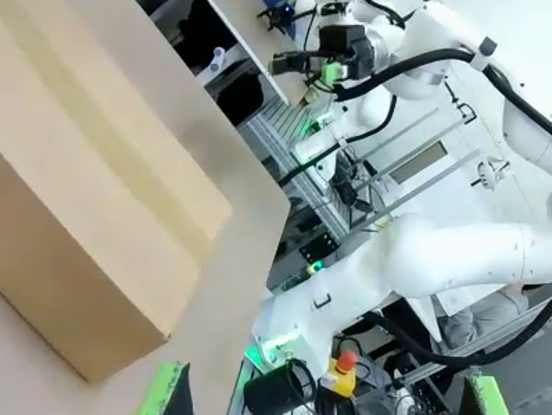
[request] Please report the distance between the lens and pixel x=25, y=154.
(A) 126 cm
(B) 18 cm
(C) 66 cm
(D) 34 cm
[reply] (D)
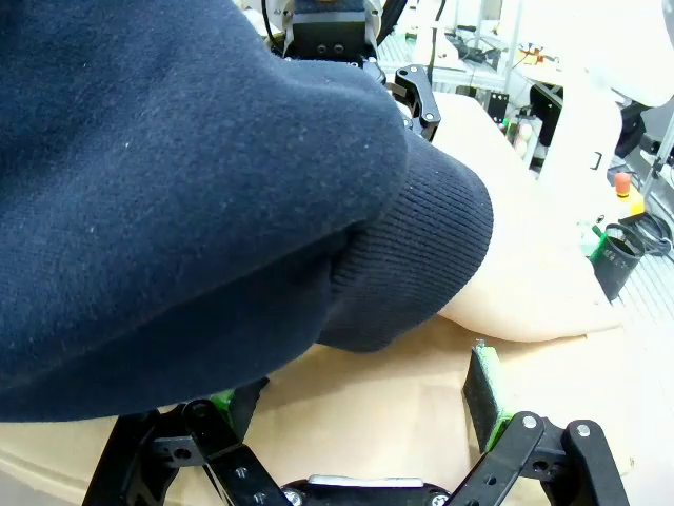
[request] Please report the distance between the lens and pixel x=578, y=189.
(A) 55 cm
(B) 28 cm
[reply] (A)
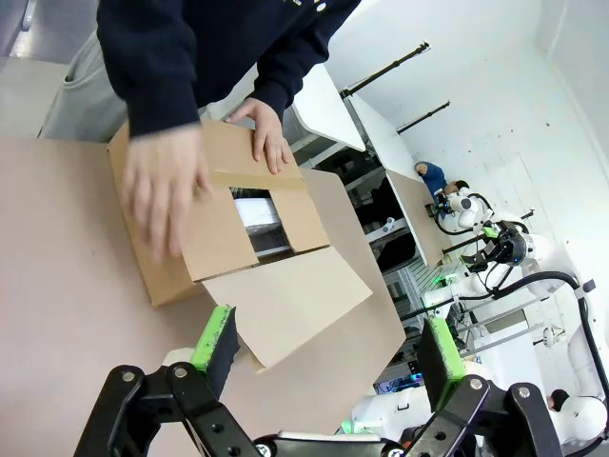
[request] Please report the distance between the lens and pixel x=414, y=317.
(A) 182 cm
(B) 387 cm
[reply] (A)
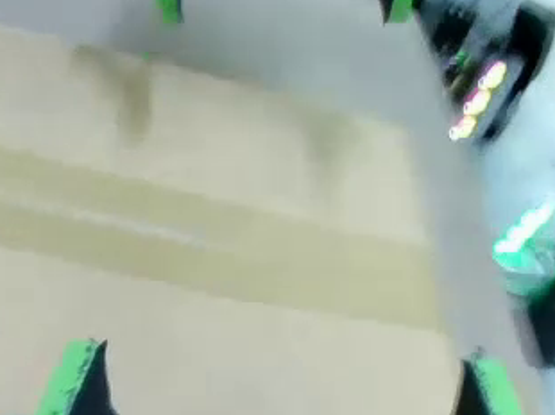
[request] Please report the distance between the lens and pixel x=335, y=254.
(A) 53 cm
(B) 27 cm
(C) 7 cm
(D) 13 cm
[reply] (B)
